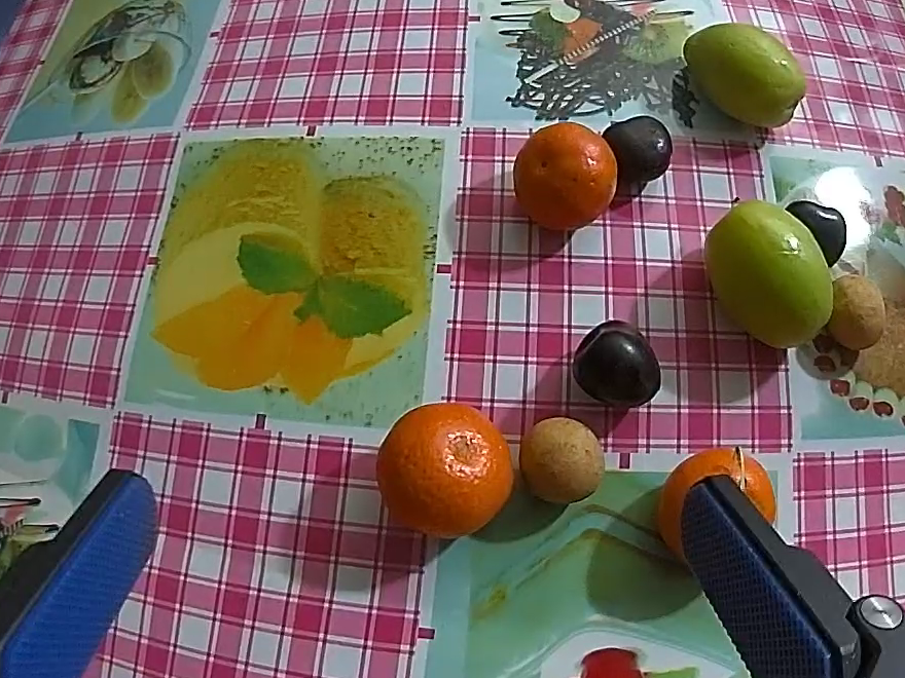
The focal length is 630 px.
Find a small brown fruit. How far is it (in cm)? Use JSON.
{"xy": [563, 458], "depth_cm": 17.5}
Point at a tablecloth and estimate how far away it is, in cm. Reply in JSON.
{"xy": [300, 30], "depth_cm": 28.3}
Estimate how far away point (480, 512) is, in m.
0.170
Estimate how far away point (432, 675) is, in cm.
17.1
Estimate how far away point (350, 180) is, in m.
0.246
